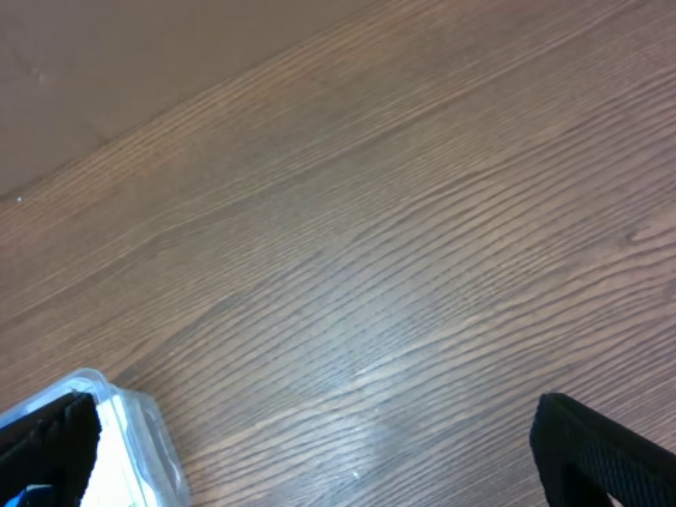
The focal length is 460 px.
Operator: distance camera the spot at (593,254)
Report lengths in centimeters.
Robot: 40.7
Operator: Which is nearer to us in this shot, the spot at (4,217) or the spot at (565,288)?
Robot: spot at (565,288)
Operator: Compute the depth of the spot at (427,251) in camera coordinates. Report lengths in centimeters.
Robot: 42.9
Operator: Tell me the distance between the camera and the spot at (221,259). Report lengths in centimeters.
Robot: 45.6
